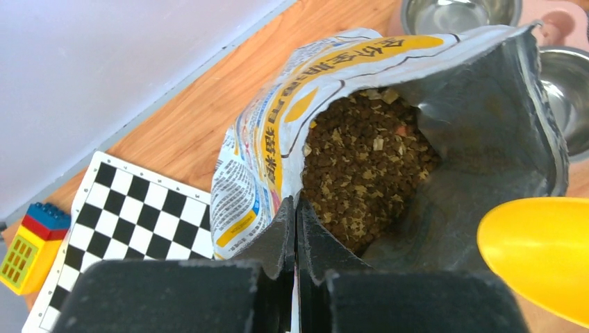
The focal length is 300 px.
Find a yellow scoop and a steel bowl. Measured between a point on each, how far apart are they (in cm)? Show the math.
Yellow scoop: at (533, 236), depth ≈ 13.1 cm
Steel bowl: at (430, 16), depth ≈ 40.1 cm
Offset in the image plane ≈ 24.6 cm
Depth offset = 40.1 - 13.1 = 27.0 cm
Total distance = √(offset in the image plane² + depth offset²) = √(24.6² + 27.0²) = 36.5 cm
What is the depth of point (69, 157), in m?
0.530
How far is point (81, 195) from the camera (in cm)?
51.9
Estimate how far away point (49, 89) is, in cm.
39.9
